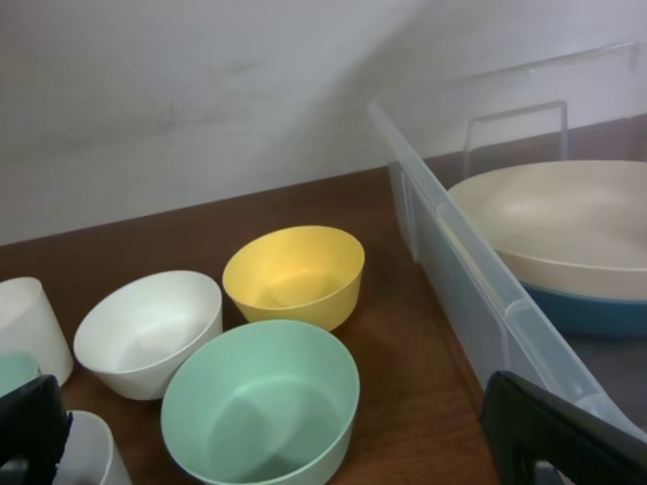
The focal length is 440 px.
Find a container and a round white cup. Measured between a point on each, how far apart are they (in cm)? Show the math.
Container: pixel (260, 402), depth ≈ 30.4 cm
Round white cup: pixel (152, 322), depth ≈ 39.3 cm
Gap across the image ≈ 10.8 cm
Depth gap = 39.3 - 30.4 = 8.9 cm
Straight-line distance = √(gap across the image² + depth gap²) = √(10.8² + 8.9²) = 14.0 cm
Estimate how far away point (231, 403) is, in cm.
30.7
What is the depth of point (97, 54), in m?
0.545
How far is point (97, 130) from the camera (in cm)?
59.1
